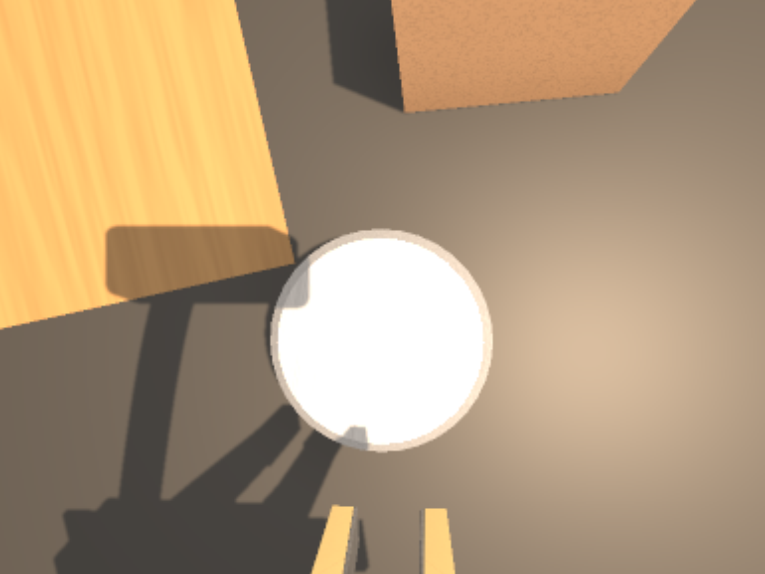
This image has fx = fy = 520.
### gripper cam: up or down to line up with point [169, 213]?
up

### Looking at the gripper, is point [169, 213] off to its left or its right?
left

### gripper to the can located at [382, 340] move?? left right up down fwd back
No need to be exact.
8 mm left / 3 mm up / 84 mm forward

